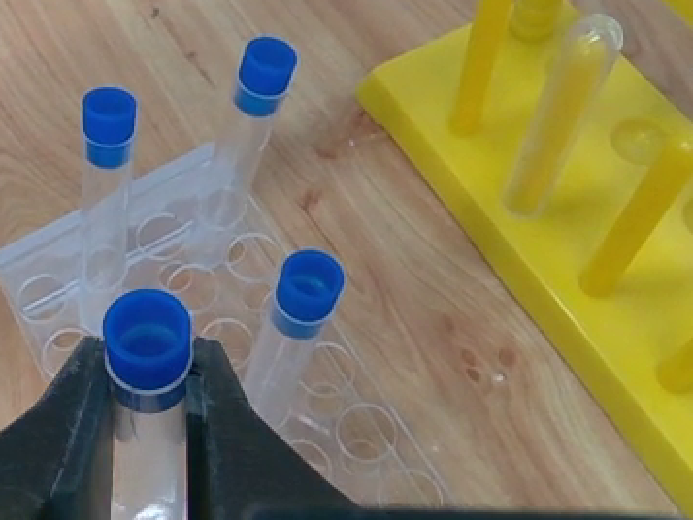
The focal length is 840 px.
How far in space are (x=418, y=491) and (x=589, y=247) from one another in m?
0.086

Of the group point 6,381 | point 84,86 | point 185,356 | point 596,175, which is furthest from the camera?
point 84,86

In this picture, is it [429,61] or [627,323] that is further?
[429,61]

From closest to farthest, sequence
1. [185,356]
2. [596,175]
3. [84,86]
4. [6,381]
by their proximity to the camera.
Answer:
[185,356] → [6,381] → [596,175] → [84,86]

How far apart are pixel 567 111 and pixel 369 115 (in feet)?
0.295

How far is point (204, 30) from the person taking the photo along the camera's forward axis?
31.0 cm

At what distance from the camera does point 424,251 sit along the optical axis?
27.0 centimetres

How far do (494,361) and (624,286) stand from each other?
0.041 meters

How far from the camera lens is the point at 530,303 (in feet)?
0.849

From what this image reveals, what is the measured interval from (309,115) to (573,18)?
0.309ft

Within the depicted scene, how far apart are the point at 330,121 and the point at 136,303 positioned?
0.598 ft

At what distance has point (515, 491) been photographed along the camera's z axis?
23.7cm

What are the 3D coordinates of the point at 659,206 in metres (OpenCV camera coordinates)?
(0.071, -0.013, 0.211)

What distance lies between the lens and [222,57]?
0.997 ft

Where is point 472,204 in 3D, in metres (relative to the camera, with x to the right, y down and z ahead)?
(0.037, -0.017, 0.264)

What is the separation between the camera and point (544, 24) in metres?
0.280

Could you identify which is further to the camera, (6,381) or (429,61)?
(429,61)

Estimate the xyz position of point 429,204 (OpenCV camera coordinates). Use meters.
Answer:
(0.025, -0.018, 0.278)

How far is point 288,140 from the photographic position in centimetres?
28.8

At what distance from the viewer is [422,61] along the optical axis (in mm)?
286

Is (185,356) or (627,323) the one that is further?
(627,323)

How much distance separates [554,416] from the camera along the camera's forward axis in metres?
0.248

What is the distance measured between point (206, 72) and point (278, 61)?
11.2cm
